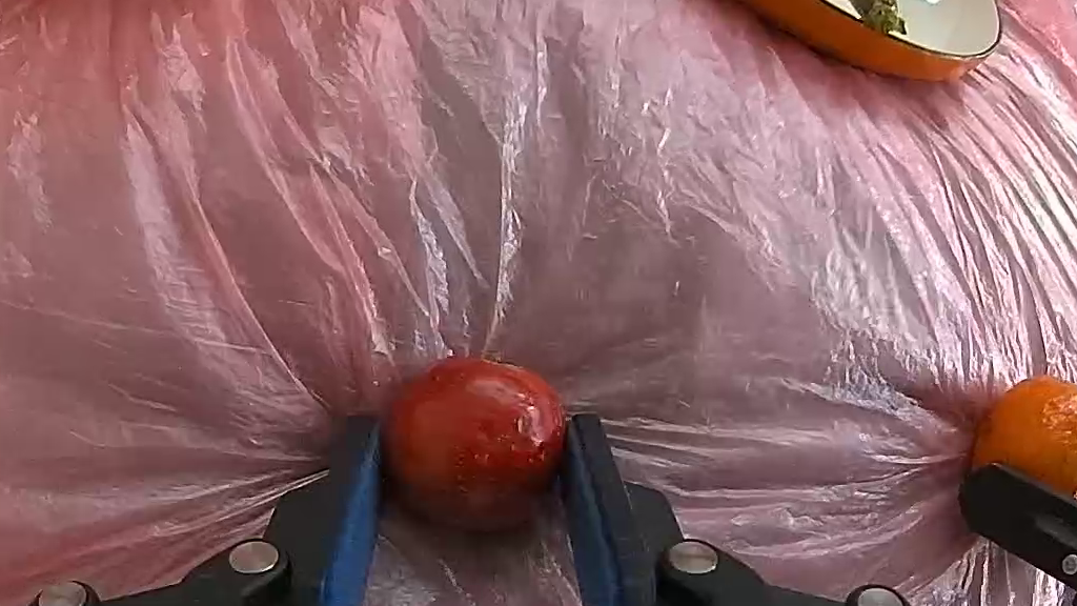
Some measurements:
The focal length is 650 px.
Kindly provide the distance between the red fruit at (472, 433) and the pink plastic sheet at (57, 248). I get 8.9 cm.
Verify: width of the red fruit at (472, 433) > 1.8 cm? Yes
